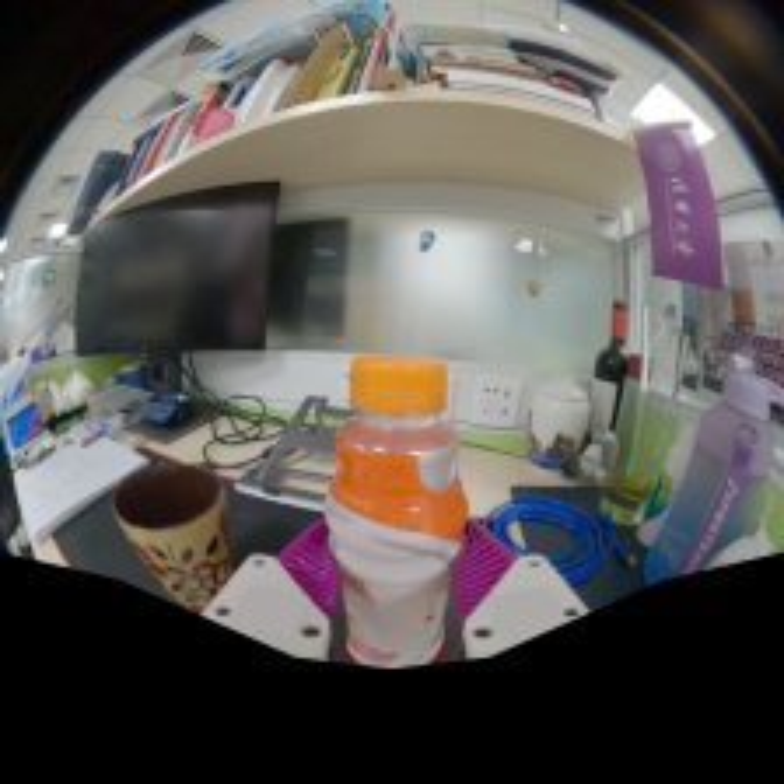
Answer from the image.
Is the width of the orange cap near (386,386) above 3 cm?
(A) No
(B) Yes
(A)
